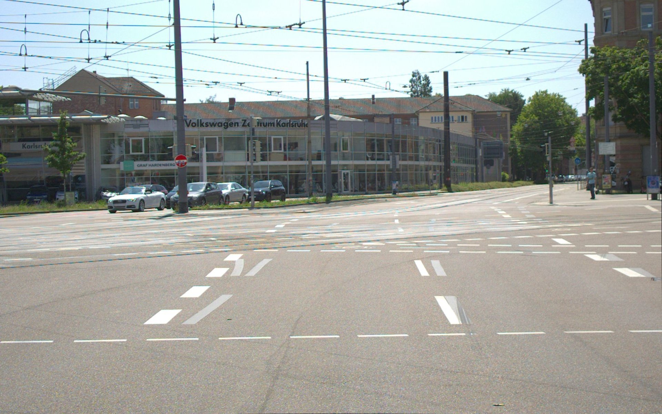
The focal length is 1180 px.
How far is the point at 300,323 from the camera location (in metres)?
13.0

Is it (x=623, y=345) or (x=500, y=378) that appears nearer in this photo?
(x=500, y=378)

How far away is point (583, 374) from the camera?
9.59 meters

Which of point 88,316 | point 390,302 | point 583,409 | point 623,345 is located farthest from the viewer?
point 390,302

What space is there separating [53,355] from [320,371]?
2.68 metres

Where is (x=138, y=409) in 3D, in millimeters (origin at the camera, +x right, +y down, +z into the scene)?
(-1299, 1400, 8056)

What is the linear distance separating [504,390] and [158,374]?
2.79 meters

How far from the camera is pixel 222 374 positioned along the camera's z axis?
9.44 m

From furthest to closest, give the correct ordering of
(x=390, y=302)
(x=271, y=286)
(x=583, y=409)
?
(x=271, y=286)
(x=390, y=302)
(x=583, y=409)

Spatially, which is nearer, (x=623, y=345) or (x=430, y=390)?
(x=430, y=390)

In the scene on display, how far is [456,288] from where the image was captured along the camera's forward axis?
55.5 feet

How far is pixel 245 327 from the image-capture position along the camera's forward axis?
12.7 metres

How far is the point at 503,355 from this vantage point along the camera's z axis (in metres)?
10.7

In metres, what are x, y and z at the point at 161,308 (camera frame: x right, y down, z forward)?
(-2.05, 1.29, 14.48)

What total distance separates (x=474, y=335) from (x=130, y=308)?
4.70 m

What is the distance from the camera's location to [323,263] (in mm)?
20983

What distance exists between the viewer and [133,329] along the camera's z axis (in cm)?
1272

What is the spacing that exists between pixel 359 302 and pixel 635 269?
21.5ft

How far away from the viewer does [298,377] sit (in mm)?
9385

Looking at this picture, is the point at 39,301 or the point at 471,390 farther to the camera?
the point at 39,301

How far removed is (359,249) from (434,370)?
1460 centimetres

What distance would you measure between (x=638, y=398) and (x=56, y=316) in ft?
24.6

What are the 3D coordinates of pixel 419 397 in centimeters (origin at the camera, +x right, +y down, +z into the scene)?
(64, 138, 840)
